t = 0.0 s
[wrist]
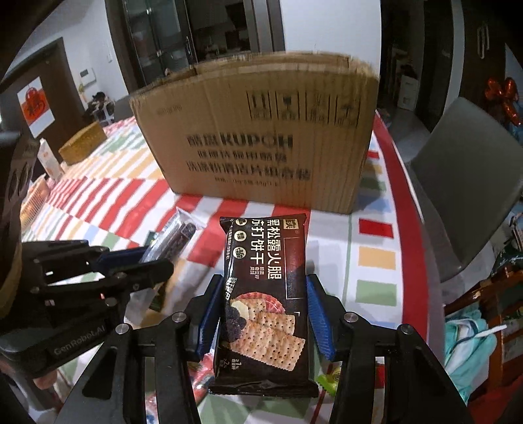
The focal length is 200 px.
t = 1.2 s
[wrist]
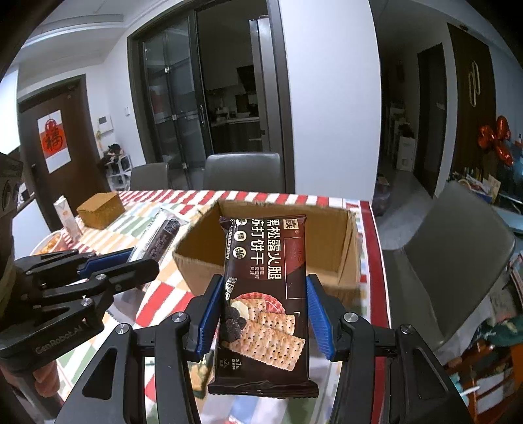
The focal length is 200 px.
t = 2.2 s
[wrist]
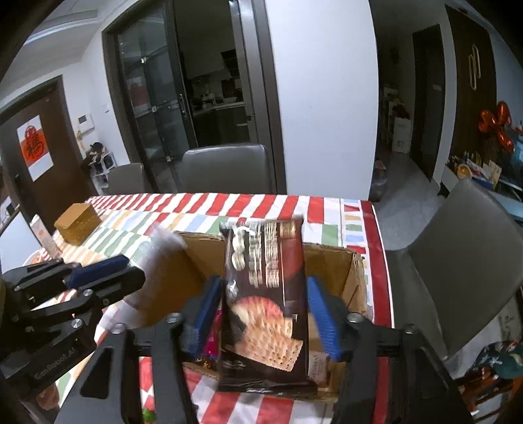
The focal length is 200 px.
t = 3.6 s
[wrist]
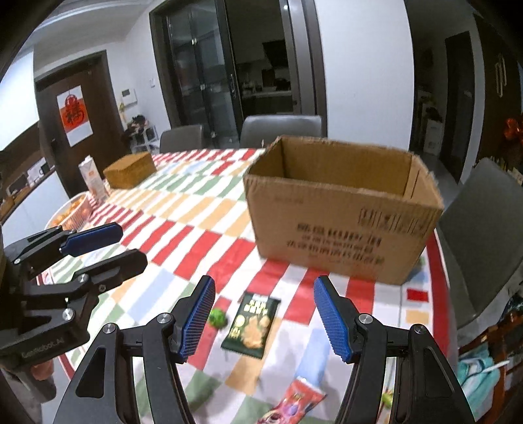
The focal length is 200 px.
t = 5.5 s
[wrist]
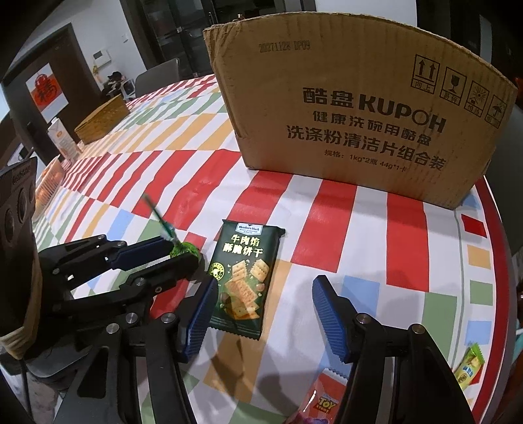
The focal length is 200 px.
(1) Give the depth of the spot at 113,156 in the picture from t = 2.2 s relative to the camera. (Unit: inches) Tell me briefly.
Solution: It's about 66 in away.
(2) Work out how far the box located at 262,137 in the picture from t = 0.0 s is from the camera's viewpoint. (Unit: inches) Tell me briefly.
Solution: It's about 6 in away.
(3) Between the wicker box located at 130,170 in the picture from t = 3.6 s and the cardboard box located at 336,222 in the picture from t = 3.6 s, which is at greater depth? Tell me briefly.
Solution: The wicker box is further.
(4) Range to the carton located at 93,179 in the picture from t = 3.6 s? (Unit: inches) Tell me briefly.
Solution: Maybe 22 in.
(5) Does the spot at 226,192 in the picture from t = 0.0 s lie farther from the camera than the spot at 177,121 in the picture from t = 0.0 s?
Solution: Yes
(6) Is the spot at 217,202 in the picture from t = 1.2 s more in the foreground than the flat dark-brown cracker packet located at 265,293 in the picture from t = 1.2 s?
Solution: No
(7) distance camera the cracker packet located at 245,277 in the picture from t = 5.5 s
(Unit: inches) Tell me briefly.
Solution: 5 in.
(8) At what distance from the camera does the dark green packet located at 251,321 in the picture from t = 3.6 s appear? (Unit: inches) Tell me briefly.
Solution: That's 9 in.
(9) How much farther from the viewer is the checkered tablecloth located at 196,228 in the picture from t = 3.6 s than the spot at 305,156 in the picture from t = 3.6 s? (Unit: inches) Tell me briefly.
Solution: I'd say 3 in.
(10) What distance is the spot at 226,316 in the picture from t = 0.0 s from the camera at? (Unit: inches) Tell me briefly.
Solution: 4 in or so.
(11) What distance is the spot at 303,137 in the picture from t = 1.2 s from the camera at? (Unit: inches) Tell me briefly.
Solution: The spot at 303,137 in the picture from t = 1.2 s sits about 49 in away.
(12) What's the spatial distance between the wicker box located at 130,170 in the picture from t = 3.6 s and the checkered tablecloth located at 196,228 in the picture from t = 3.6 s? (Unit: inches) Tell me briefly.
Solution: Around 19 in.
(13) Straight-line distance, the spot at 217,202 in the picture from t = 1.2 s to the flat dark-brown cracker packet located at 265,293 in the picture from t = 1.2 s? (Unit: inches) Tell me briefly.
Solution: roughly 11 in
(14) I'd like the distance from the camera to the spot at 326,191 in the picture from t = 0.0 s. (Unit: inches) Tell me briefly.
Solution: About 7 in.
